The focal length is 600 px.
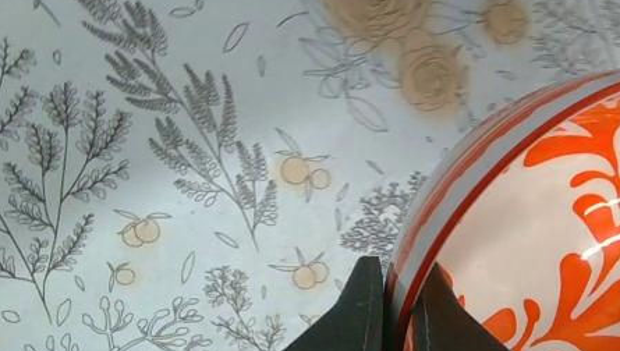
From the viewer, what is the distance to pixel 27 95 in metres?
0.220

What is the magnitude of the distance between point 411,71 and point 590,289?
11.4 cm

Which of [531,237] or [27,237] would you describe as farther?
[27,237]

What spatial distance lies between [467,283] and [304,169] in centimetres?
10.0

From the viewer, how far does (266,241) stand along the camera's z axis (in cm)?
25.0

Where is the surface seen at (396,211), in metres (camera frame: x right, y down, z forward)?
(0.038, 0.015, 0.256)

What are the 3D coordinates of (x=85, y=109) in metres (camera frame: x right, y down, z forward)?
(-0.076, -0.023, 0.224)

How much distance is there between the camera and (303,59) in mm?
231

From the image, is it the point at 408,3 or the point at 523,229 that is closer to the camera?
the point at 523,229

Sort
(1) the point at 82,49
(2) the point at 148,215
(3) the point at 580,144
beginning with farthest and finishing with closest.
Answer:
1. (2) the point at 148,215
2. (1) the point at 82,49
3. (3) the point at 580,144

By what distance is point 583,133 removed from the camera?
148mm

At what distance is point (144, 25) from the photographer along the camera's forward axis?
0.219 m

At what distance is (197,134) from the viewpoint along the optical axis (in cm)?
23.3

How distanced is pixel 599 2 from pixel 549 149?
13.2cm

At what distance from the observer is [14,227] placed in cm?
23.2

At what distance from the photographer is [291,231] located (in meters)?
0.251

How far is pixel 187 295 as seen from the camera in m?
0.251

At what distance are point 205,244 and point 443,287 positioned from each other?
0.147 m

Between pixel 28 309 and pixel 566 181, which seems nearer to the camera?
pixel 566 181

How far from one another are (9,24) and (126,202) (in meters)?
0.070

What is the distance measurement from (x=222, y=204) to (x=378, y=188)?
0.208 ft

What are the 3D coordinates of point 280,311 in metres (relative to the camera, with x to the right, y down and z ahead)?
(-0.011, 0.058, 0.260)

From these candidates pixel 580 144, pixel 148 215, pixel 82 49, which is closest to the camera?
pixel 580 144
